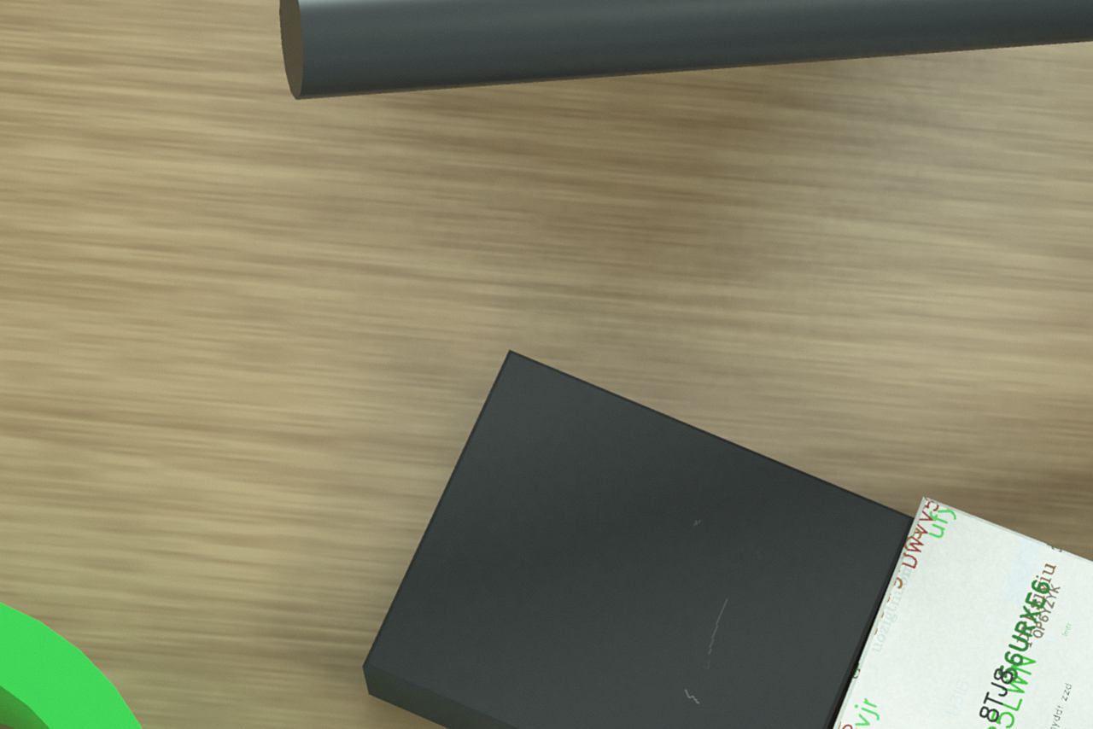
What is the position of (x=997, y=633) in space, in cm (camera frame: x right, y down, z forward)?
(8.3, 4.9, 62.0)

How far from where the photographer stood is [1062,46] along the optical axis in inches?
27.03

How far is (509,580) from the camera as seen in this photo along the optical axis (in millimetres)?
626

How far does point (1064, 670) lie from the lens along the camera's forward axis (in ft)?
2.029

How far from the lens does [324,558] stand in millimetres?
653

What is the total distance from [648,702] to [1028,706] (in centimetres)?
6.9

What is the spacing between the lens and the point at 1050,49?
68.6 centimetres

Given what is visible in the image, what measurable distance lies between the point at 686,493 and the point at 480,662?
0.050 metres

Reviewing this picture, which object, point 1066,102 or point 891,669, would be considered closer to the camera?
point 891,669

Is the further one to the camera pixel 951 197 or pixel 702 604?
pixel 951 197

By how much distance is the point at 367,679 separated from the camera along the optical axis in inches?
24.83

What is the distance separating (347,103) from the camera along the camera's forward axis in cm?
68.3

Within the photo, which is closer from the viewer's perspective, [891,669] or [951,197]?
[891,669]

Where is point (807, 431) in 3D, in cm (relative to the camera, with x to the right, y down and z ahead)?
(5.1, 1.3, 66.1)

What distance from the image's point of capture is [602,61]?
0.546 meters

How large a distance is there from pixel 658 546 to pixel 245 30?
0.472ft

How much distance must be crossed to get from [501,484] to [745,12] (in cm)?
12.3

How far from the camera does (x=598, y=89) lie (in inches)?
26.92

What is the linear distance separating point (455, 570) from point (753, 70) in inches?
5.05

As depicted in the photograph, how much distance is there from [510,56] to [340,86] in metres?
0.028

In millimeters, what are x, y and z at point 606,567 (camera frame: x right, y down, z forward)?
(11, 38, 627)
